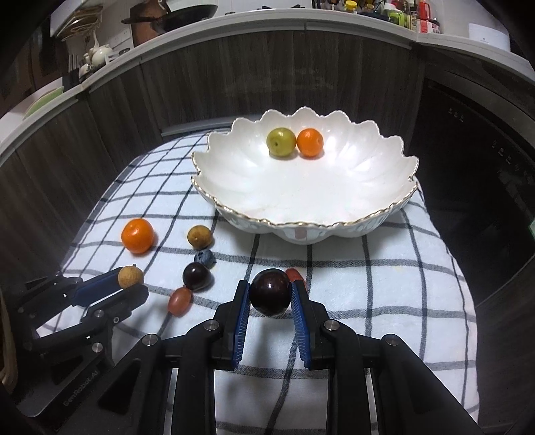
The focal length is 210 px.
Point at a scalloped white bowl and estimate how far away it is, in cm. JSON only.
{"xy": [344, 192], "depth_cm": 25.5}
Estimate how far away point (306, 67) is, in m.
0.49
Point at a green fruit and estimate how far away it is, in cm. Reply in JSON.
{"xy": [281, 141], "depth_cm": 29.4}
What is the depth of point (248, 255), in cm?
21.2
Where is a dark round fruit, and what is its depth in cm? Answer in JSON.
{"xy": [270, 292], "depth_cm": 10.7}
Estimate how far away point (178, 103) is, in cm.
60.1
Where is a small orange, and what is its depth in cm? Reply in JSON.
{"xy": [138, 233], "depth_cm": 20.6}
